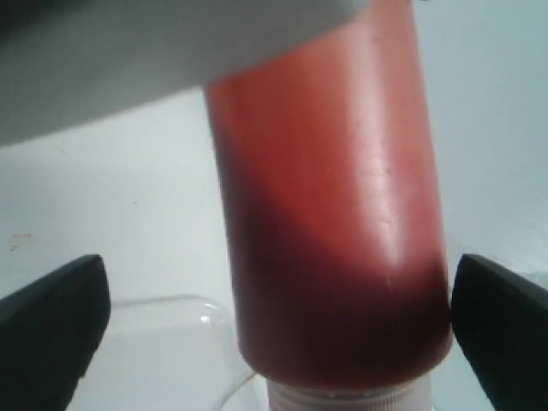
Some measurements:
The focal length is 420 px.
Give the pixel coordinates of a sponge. This photo doesn't show any sponge.
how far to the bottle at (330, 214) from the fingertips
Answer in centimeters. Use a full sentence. The gap between the jaw tips and the bottle at (330, 214) is about 4.1 centimeters.
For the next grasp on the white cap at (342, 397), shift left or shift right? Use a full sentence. The white cap at (342, 397) is positioned to the gripper's right.
